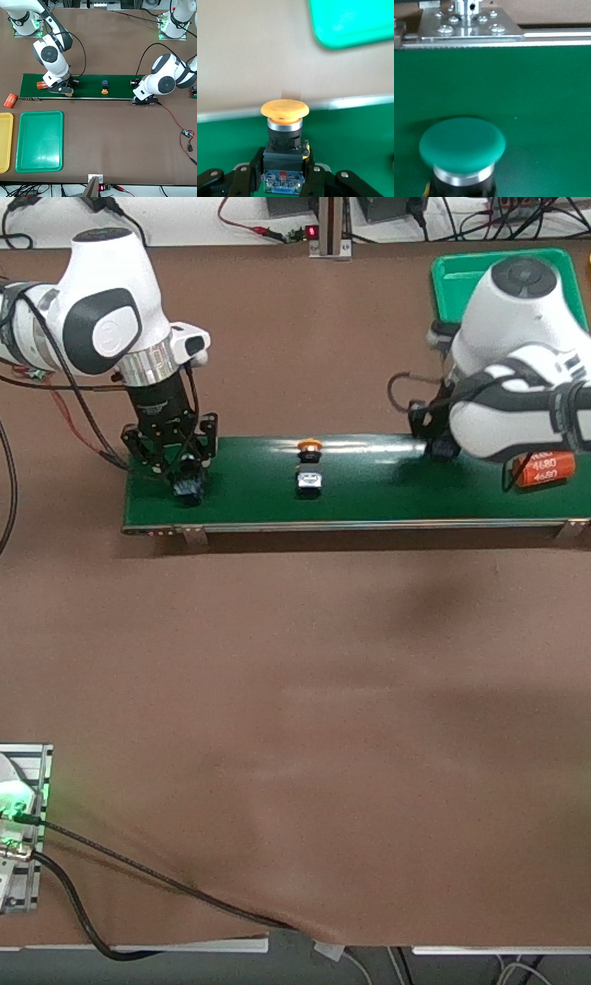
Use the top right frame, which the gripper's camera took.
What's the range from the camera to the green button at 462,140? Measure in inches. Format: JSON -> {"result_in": 5.6}
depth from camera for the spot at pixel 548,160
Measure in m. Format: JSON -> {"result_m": 0.171}
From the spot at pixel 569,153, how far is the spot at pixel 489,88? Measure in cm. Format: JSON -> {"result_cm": 6.4}
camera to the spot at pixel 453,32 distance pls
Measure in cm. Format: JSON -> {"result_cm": 14.0}
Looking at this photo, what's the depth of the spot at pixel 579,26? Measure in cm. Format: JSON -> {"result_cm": 21.3}
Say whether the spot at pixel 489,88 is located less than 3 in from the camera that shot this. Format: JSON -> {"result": false}
